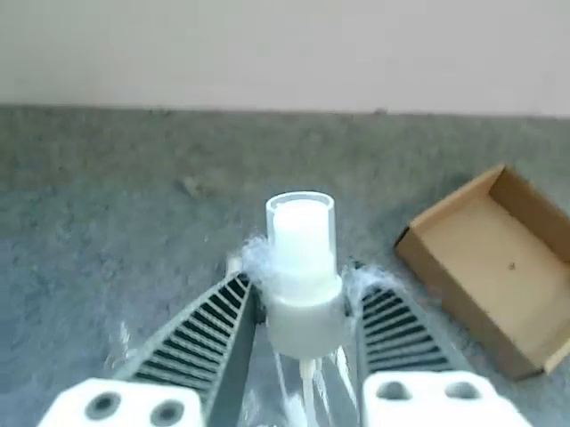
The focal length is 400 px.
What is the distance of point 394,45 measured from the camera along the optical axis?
1.430 feet

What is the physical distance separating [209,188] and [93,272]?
0.441 ft

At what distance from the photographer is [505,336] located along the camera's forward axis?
31.7 centimetres

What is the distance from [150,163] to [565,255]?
0.44m

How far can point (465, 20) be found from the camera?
1.385ft

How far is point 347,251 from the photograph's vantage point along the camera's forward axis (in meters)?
0.39

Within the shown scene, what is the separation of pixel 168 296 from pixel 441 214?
0.27 metres

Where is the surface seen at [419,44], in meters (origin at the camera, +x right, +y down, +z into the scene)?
(0.146, -0.183, 0.438)

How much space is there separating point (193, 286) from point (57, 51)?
0.26 metres

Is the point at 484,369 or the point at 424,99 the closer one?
the point at 484,369

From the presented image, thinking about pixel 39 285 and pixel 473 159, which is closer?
pixel 39 285

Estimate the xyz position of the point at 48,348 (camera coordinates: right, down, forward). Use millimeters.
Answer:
(-180, 104, 308)

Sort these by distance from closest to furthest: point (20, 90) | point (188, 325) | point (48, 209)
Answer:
point (188, 325), point (48, 209), point (20, 90)

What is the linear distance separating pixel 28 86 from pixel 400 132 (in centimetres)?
41.7

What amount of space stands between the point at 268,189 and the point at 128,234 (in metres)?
0.14

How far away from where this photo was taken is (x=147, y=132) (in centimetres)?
44.7

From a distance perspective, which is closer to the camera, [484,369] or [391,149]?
[484,369]

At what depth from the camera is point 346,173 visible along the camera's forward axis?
44.9 cm

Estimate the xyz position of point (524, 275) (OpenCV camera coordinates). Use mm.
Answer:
(236, 62, 398)

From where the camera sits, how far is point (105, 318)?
0.33m

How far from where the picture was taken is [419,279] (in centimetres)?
37.9

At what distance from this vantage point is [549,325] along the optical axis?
0.37m

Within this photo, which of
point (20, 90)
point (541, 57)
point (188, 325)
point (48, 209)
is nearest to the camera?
point (188, 325)
